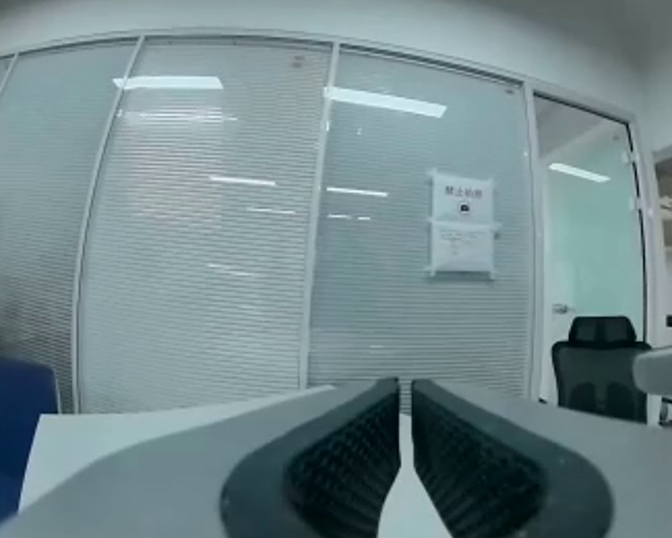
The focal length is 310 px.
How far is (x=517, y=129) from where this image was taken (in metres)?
1.38

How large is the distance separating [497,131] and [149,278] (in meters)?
1.86

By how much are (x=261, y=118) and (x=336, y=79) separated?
1.388 feet

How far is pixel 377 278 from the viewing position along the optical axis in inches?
53.70

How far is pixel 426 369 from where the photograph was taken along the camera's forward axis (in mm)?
1350

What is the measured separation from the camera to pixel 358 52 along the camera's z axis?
1.40 m

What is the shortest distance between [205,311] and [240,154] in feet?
2.36

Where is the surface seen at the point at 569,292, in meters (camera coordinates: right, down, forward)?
(1.265, 0.173, 1.417)

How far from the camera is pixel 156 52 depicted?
1.42m

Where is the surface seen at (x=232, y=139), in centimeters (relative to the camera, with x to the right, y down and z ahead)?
(-50.8, -59.4, 139.6)

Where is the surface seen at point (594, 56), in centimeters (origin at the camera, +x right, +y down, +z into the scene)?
(176.1, -145.9, 136.9)

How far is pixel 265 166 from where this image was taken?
138.8 centimetres

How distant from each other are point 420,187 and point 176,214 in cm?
113.6

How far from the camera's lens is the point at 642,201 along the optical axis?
1370 mm

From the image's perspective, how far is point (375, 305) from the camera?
136.1cm

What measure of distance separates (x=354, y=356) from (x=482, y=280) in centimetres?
68.7

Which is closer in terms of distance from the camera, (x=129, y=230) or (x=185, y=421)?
(x=185, y=421)

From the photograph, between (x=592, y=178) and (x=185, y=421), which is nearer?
(x=185, y=421)

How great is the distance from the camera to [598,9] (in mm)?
1339

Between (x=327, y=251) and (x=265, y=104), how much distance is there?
0.78 m
